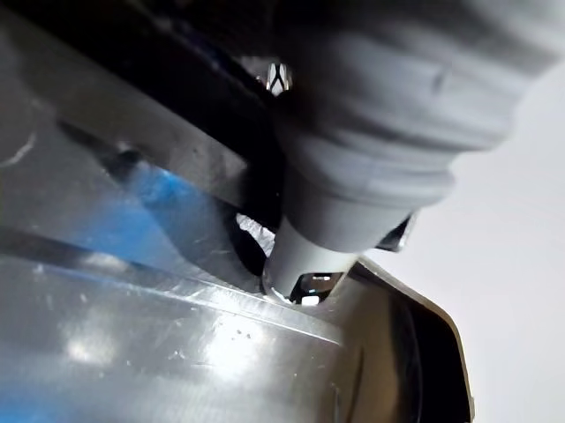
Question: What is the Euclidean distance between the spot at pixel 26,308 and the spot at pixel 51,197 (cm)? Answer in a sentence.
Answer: The real-world distance between the spot at pixel 26,308 and the spot at pixel 51,197 is approximately 4.7 centimeters.

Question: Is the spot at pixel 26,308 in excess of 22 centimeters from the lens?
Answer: nope

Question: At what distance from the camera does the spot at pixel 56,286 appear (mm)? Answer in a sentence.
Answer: From the lens, the spot at pixel 56,286 is about 113 millimeters away.

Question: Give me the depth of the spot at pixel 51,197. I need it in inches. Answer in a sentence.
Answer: The distance from the camera to the spot at pixel 51,197 is 4.3 inches.

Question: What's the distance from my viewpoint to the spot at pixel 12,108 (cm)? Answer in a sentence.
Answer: Looking through the camera, the spot at pixel 12,108 is about 9.5 centimeters away.

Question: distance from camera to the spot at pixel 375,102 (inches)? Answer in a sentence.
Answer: In camera coordinates, the spot at pixel 375,102 has a depth of 2.0 inches.

